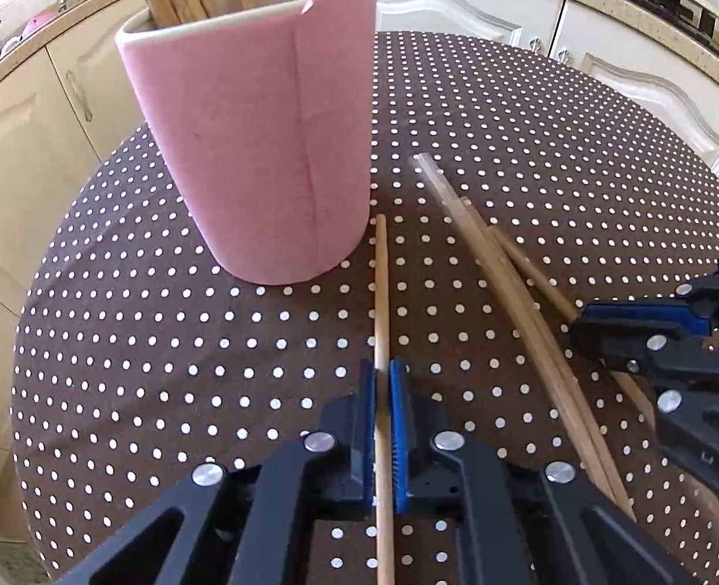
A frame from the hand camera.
the point at (x=275, y=107) distance from lens ... 3 inches.
the point at (x=571, y=110) range from camera ... 9 inches.
camera-nearest of the point at (x=232, y=84) and the point at (x=527, y=400) ... The point at (x=232, y=84).
the point at (x=400, y=472) → the point at (x=550, y=231) length ... 6 inches.
the point at (x=550, y=231) or the point at (x=400, y=472) in front ... The point at (x=400, y=472).
